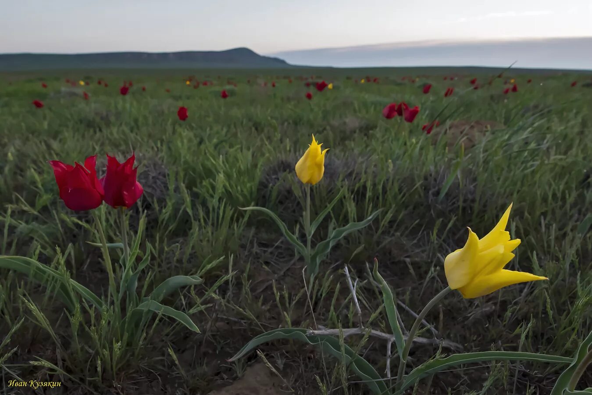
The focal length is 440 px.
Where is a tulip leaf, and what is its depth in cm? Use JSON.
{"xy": [390, 310], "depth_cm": 38.5}
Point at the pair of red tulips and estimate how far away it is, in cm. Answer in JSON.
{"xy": [94, 188], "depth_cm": 42.6}
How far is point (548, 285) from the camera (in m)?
0.512
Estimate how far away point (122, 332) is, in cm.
45.9
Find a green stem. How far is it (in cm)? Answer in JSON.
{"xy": [415, 330], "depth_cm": 34.8}
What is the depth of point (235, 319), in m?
0.503
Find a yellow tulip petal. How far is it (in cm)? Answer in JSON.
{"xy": [496, 283], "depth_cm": 31.3}
